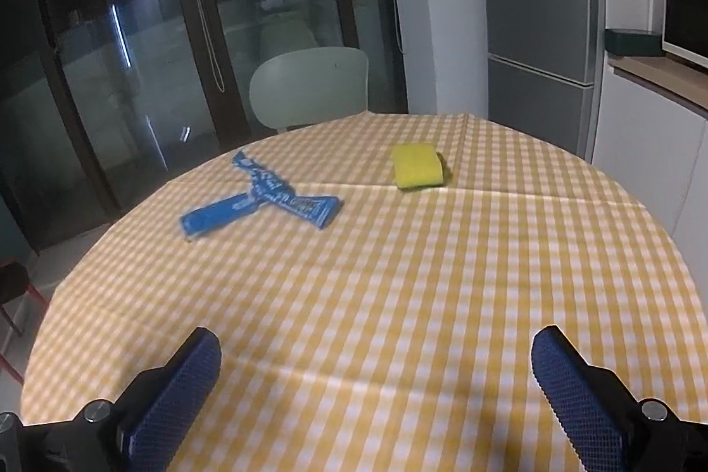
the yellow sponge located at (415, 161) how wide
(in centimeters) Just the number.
5.8
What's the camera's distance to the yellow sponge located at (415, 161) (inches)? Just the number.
19.0
